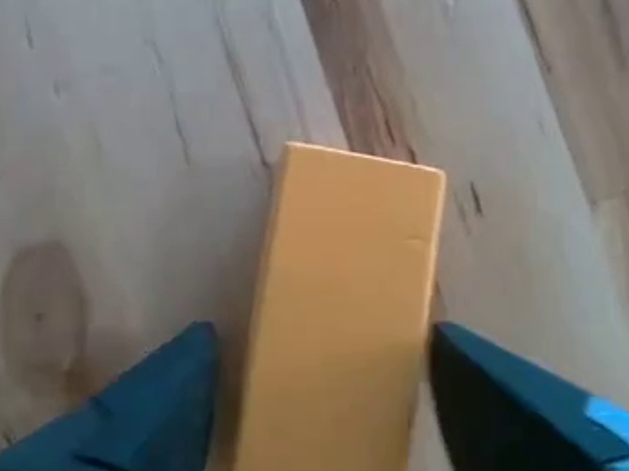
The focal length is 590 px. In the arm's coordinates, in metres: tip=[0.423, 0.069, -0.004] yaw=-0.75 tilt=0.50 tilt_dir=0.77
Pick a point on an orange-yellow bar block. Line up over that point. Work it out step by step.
Orange-yellow bar block: at (338, 354)
Where the gripper would land: (330, 346)
Gap right in the image ≈ -0.001 m
Gap up in the image ≈ -0.001 m
Image right, in the arm's axes = (cos(yaw), sin(yaw)) = (cos(-0.75), sin(-0.75)) = (0.732, -0.682)
Image up, in the arm's axes = (-sin(yaw), cos(yaw)) = (0.682, 0.732)
Move = gap right × image right + gap up × image up = -0.001 × (0.732, -0.682) + (-0.001) × (0.682, 0.732) = (-0.001, 0.000) m
New position = tip + move = (0.423, 0.069) + (-0.001, 0.000) = (0.422, 0.069) m
Distance to move = √((-0.001)² + 0.000²) = 0.001 m
Lined up before moving (within 0.02 m)? 0.001 < 0.02, so yes
